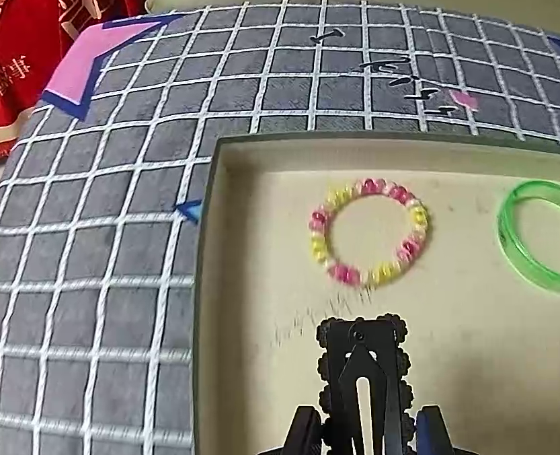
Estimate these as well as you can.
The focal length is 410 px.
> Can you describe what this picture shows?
A black gripper reaches over a shallow, pale-lined box holding a loop of colourful beads and a shiny ring-shaped item, set on a grey fabric with a white grid pattern.
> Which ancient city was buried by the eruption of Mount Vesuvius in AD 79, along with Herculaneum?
Pompeii
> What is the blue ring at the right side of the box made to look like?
The ring at the right side of the box is green, not blue.
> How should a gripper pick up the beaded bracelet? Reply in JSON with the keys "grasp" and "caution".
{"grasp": "Close the fingers gently across one side of the beaded loop", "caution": "Avoid pulling hard, as the string could stretch or snap"}
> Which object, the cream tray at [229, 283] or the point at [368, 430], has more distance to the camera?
cream tray
